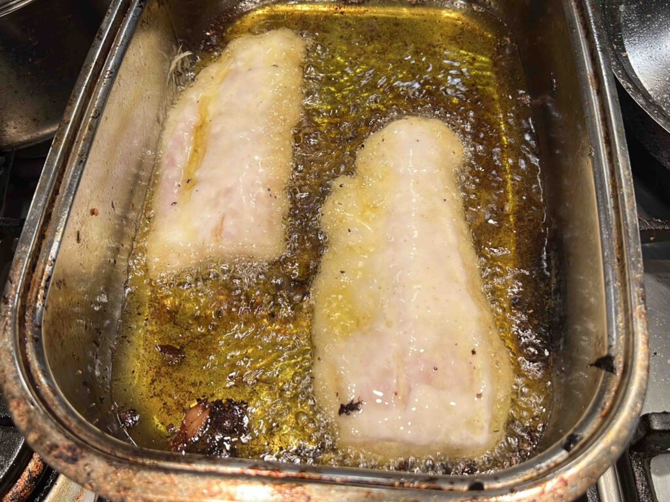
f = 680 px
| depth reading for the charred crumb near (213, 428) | 31.1 centimeters |
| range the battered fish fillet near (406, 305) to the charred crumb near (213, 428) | 10.6 centimeters |
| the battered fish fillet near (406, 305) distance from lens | 32.0 centimeters |
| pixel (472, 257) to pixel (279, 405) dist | 12.2 centimeters |
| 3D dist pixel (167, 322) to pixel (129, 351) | 2.3 centimeters |
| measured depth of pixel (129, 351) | 33.3 centimeters |
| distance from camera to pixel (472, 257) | 34.6 centimeters |
